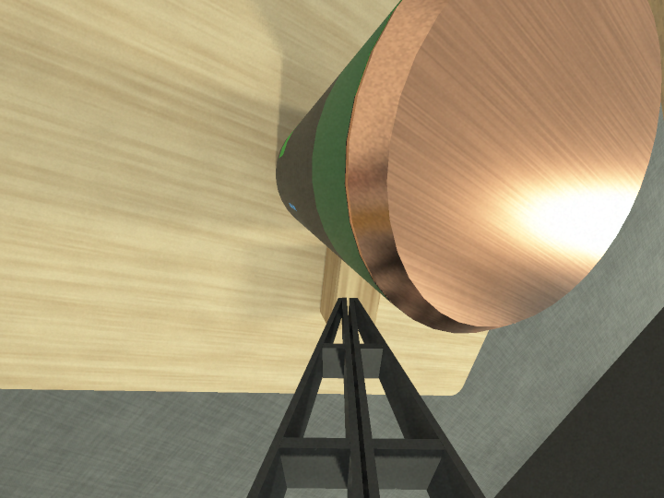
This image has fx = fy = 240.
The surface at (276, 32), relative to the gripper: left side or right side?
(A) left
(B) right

(A) left

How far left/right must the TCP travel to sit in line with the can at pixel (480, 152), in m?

right by 0.016 m

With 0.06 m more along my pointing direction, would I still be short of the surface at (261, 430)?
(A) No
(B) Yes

(A) No

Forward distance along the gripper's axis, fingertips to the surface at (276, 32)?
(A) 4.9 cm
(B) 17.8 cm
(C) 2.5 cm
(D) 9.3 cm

(D) 9.3 cm

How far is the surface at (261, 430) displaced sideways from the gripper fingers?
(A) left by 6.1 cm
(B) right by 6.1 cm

(A) left by 6.1 cm

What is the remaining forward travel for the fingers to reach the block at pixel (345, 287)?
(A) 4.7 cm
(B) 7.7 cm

(A) 4.7 cm

